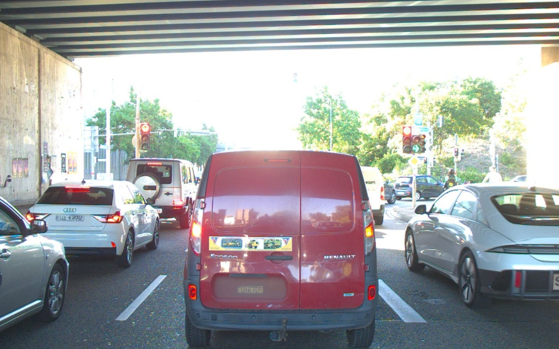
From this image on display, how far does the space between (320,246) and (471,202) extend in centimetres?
377

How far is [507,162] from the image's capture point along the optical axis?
66.7 meters

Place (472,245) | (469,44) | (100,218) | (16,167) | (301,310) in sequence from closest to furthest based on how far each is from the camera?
(301,310), (472,245), (100,218), (16,167), (469,44)

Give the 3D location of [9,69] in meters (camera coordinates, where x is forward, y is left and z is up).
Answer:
(14.48, 6.48, 2.40)

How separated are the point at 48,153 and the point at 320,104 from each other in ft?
192

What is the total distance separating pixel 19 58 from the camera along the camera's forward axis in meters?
15.1

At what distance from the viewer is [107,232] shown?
31.8 ft

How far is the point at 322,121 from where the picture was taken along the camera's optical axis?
75.2 meters

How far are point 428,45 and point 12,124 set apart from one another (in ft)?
39.4

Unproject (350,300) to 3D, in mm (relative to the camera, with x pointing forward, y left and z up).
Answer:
(5093, -604, -1023)

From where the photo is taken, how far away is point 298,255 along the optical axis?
5.04m

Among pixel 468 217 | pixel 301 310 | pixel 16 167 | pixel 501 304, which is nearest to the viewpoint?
pixel 301 310

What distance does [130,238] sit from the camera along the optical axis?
1015 centimetres

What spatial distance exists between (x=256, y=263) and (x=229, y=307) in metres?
0.42

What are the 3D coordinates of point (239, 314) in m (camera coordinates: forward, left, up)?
(5.07, 0.34, -1.13)

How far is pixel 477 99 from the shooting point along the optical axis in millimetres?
73616

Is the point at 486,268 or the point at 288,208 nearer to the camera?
the point at 288,208

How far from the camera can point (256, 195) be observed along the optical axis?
16.7 ft

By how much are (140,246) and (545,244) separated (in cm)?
718

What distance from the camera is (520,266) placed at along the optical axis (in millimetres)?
6338

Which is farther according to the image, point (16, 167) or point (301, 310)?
point (16, 167)

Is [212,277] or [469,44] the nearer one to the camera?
[212,277]

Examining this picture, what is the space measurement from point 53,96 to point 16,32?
2.80 meters
